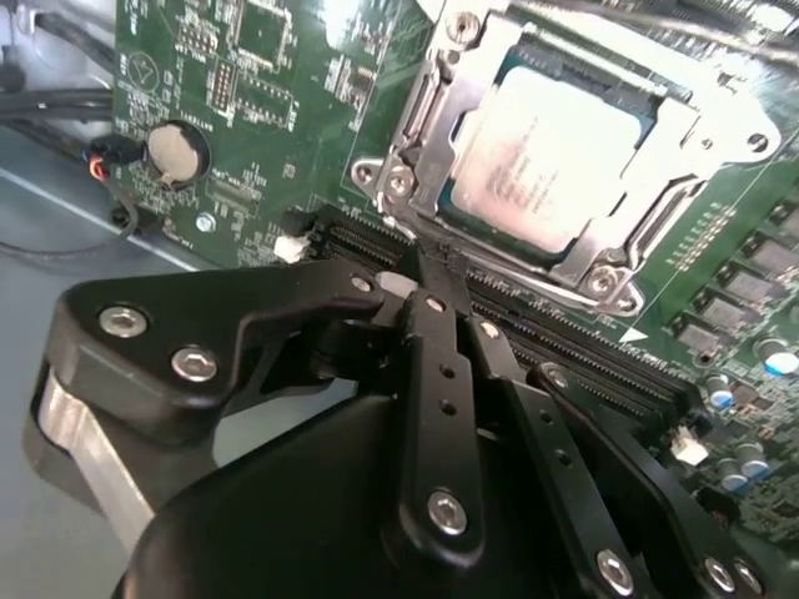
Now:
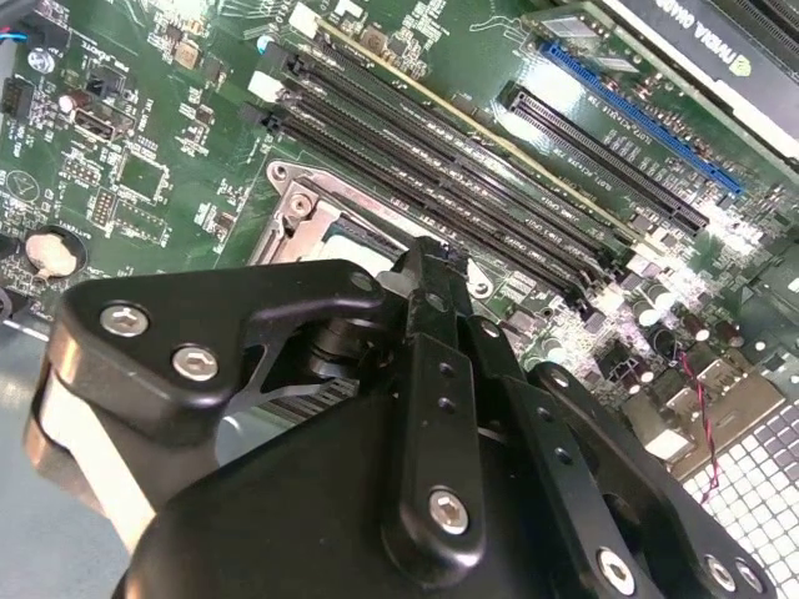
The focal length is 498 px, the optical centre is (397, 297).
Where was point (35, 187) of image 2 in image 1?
[154, 71]
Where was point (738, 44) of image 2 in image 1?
out of view
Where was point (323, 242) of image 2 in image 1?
[497, 85]
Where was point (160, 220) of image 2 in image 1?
[285, 92]
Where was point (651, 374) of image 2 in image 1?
out of view
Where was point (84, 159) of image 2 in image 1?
[199, 21]
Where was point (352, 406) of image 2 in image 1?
on the gripper
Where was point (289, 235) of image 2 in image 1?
[446, 81]
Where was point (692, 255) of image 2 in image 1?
out of view
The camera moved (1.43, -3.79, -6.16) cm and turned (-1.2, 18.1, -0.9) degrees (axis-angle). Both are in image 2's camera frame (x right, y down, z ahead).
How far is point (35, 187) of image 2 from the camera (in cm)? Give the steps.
Same point in image 1: (154, 71)
Lens distortion: small
Corrected for the turn = (154, 71) rotated by (1.2, -18.1, 0.9) degrees = (-85, -7)
Shift in y = -7 - 187 = -194 px
Pixels from centre = -7 - 297 = -304 px
Depth = (focal length * move down - pixels from centre * move ahead) / shift = (498 * (-3.79) - (-304) * (-6.16)) / (-194) = (-1887.42 - 1872.64) / (-194) = -3760.06 / (-194) = 19.4 cm
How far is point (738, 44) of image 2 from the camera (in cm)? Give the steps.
Same point in image 1: out of view, so can't triangulate
Depth by eye ≈ 10.2 cm
